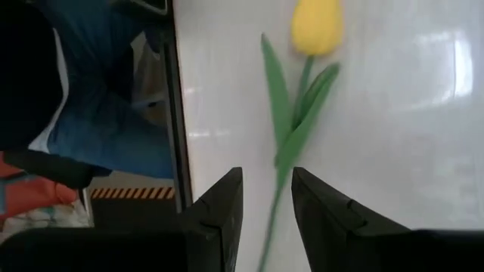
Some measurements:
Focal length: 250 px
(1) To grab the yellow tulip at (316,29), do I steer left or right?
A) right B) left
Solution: A
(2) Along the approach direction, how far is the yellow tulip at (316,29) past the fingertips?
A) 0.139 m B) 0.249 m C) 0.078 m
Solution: C
